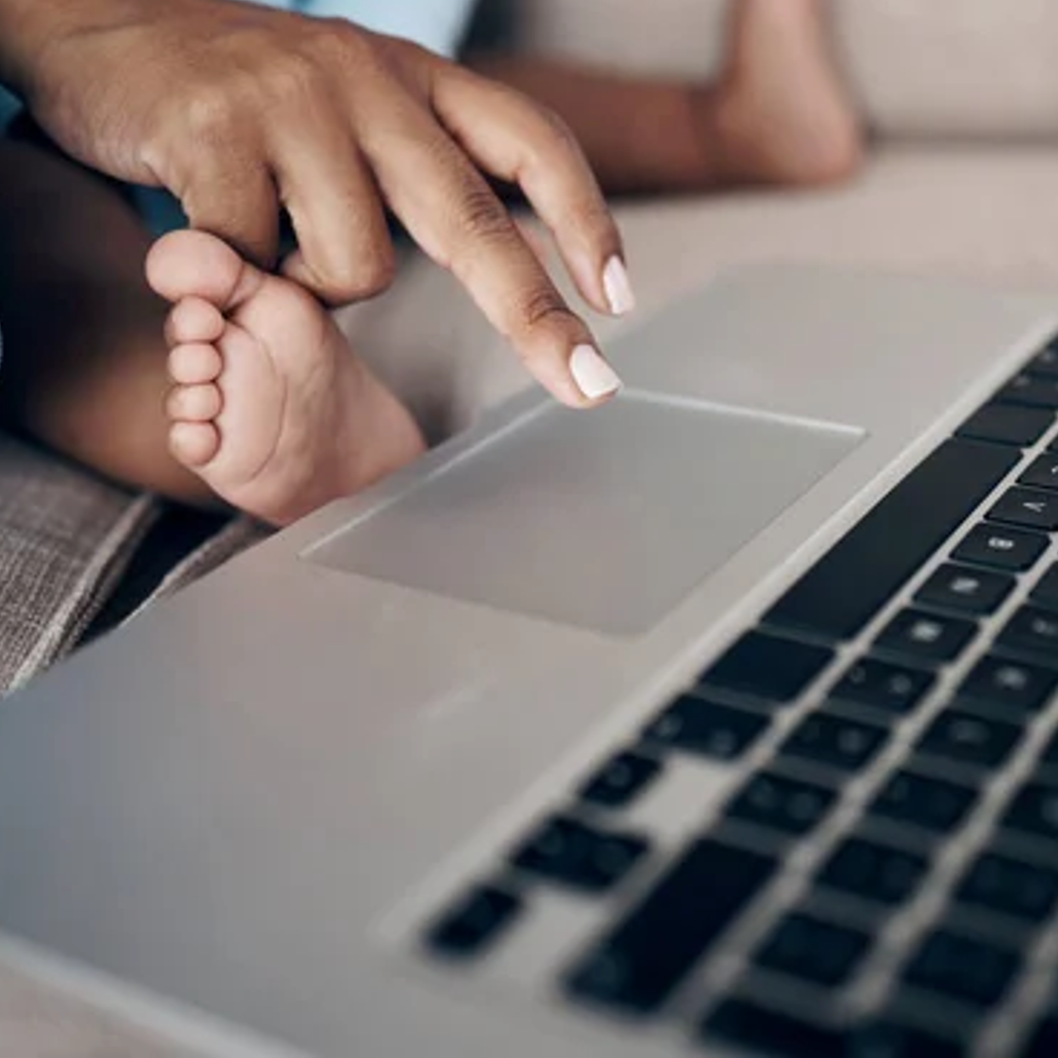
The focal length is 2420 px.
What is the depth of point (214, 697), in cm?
50.9
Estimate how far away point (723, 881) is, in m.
0.447
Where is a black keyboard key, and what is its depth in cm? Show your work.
Location: (892, 539)
Endpoints: (789, 625), (999, 447)
Size in the image = sqrt((999 - 789)**2 + (625 - 447)**2) = 275 px
Real size ~ 6.3 cm
Depth = focal length * real size / size in the image = 2420 * 6.3 / 275 = 55.4 cm
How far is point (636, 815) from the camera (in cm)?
46.4
